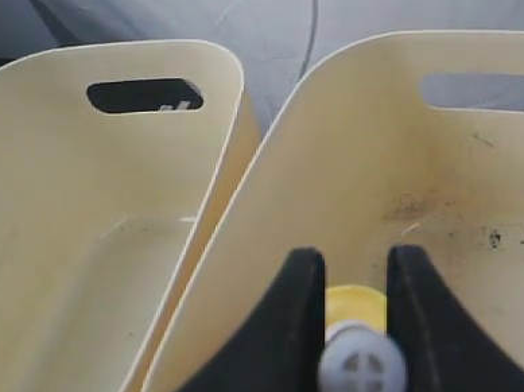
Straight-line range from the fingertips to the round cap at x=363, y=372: 3 centimeters.
